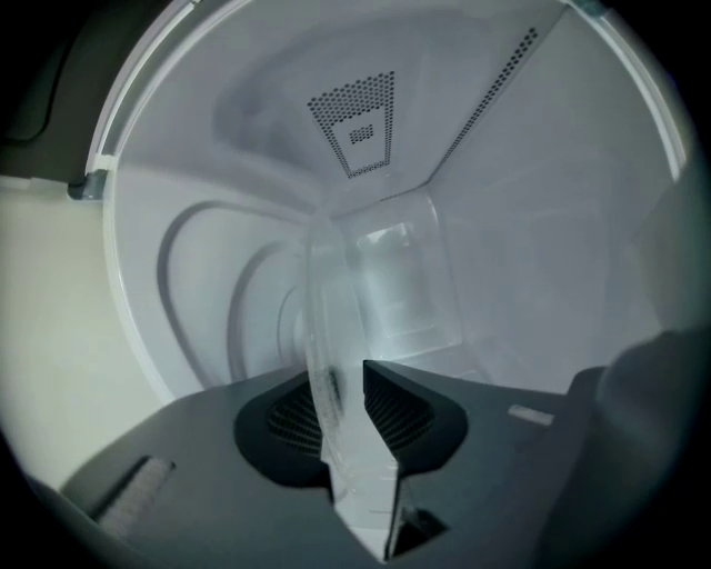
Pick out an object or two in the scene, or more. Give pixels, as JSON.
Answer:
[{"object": "clear glass turntable plate", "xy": [378, 289]}]

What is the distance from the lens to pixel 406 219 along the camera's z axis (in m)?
0.250

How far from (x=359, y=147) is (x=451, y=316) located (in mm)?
275

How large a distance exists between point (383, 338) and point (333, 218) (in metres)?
0.229

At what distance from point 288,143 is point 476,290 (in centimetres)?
25.4

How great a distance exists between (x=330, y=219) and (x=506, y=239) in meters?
0.225

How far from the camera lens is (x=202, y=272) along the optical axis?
0.070 metres

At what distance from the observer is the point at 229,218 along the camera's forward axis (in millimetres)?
85

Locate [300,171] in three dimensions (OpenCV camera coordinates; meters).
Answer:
(-0.043, -0.093, 0.122)

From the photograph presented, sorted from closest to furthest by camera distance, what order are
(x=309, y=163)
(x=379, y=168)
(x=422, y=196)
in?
(x=309, y=163)
(x=379, y=168)
(x=422, y=196)

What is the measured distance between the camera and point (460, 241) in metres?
0.197

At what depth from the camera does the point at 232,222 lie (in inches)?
3.46

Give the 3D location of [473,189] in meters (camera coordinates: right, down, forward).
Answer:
(0.121, -0.092, 0.131)

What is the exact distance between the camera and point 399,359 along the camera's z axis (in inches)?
11.63

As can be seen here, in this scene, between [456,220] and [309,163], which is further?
[456,220]

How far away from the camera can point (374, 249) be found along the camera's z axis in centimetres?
27.7

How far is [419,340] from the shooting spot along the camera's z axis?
282 millimetres

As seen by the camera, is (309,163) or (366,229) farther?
(366,229)
